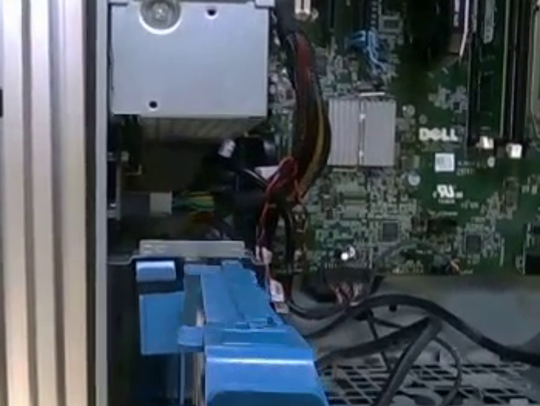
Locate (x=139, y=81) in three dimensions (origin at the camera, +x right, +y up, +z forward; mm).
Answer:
(-51, 48, 238)

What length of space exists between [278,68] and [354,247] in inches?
4.91

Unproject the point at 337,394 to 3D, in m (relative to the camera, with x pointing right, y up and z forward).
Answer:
(0.038, -0.110, 0.353)

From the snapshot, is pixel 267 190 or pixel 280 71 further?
pixel 280 71

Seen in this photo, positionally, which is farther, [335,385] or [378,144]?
[378,144]

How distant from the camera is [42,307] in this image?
392mm

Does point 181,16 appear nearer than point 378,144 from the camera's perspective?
Yes

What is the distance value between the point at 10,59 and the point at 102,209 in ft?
0.69

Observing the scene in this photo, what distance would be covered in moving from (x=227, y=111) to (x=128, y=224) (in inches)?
2.75

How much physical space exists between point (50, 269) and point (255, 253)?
0.15 m

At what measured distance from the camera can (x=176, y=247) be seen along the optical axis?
253 millimetres

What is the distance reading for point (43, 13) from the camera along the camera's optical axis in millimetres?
390

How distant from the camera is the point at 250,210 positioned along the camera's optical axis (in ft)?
1.13

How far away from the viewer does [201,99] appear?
244mm

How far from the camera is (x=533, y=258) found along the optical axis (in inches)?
17.15

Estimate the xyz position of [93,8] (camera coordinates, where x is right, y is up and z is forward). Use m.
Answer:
(-0.068, 0.075, 0.232)

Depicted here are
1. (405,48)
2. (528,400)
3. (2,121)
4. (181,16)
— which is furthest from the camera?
(405,48)

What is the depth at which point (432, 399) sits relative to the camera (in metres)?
0.35

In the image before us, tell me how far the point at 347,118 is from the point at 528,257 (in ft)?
0.52

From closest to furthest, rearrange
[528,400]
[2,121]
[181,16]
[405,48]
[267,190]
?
[181,16] → [267,190] → [528,400] → [2,121] → [405,48]

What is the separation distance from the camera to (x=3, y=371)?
0.39 metres

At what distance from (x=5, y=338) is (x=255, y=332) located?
1.082 ft

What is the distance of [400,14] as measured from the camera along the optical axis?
0.41 metres
